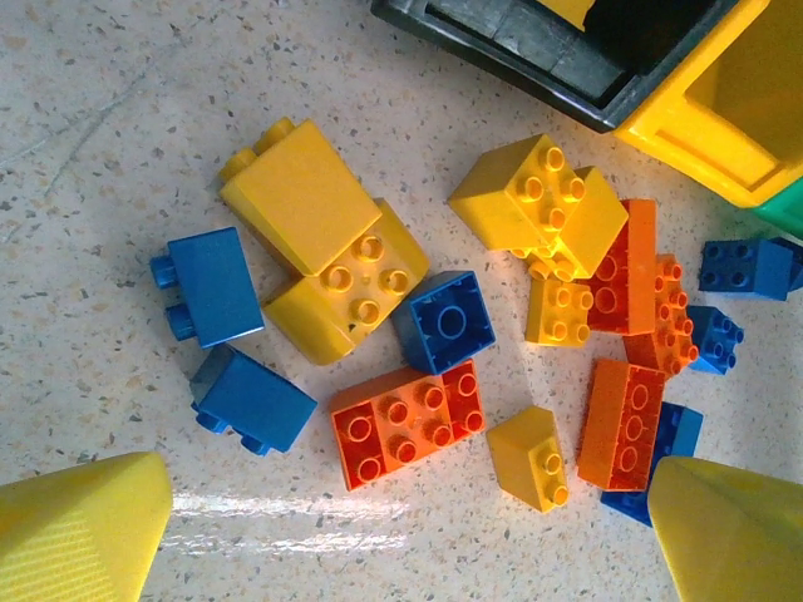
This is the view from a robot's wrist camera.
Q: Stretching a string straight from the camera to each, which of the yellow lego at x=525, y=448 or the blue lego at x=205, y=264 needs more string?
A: The yellow lego.
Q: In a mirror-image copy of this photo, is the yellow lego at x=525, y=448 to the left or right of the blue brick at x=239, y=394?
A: Left.
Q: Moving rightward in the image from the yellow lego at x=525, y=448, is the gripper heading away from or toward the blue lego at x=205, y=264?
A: Away from.
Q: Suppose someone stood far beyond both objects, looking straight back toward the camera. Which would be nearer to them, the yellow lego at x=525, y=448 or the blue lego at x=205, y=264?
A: The yellow lego.
